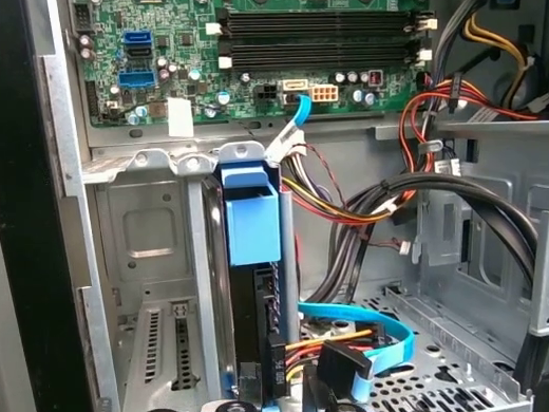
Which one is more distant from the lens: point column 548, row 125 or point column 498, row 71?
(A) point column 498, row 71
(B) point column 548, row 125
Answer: (A) point column 498, row 71
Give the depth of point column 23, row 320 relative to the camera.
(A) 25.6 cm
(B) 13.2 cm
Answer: (B) 13.2 cm
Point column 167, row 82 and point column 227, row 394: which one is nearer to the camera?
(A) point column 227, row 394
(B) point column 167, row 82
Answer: (A) point column 227, row 394
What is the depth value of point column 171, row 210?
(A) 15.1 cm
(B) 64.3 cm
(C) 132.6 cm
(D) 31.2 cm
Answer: (D) 31.2 cm
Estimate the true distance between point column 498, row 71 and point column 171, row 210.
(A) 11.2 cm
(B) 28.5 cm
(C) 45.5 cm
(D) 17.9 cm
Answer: (B) 28.5 cm
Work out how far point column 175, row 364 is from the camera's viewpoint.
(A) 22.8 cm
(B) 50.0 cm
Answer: (A) 22.8 cm
